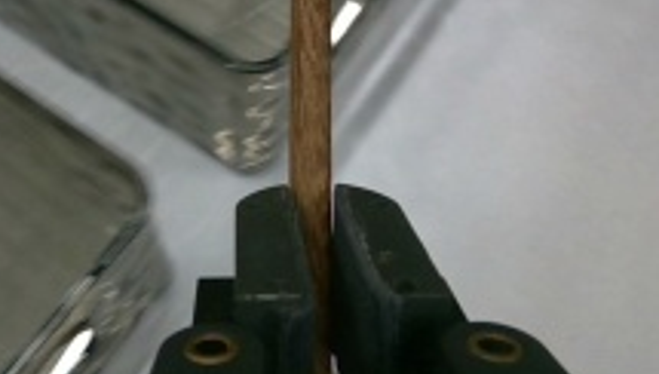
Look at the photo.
Question: What distance separates the stick at 311,59 from the camera in inches?
Answer: 3.7 inches

Question: So is point 249,29 further from the camera than 4 inches, would you say? (yes/no)
Answer: yes

Question: Who's closer to the camera, point 133,167 or point 252,121?
Answer: point 252,121

Question: Which is further off, point 427,305 or point 608,335?
Answer: point 608,335

Question: So how far away from us is point 571,219 in this picture in inches?
Answer: 9.6 inches

